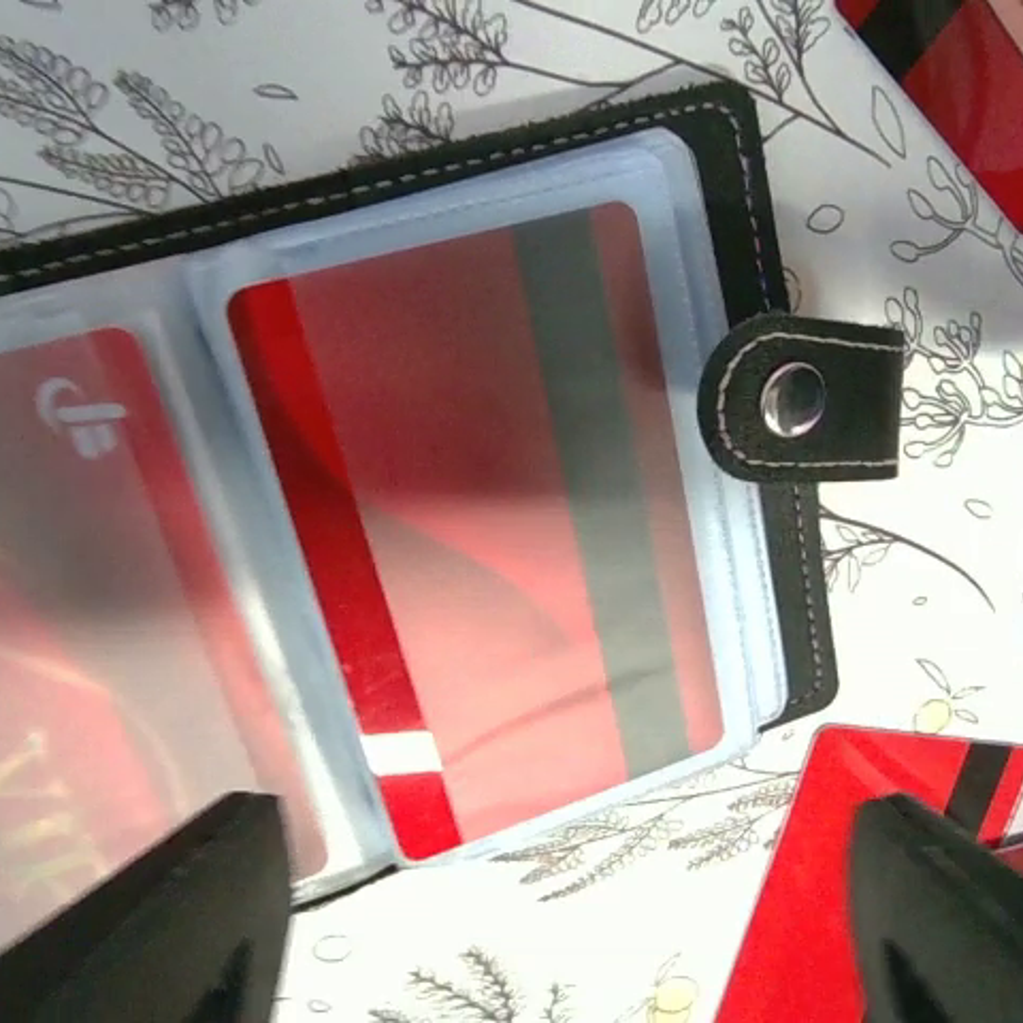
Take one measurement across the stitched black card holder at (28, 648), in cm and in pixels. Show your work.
Real span ~ 10.1 cm
Edges: (195, 207), (363, 877)
Span in the image = sqrt((363 - 195)**2 + (877 - 207)**2) = 691 px
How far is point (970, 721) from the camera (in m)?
0.181
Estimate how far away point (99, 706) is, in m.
0.122
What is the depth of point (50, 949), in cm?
6.3
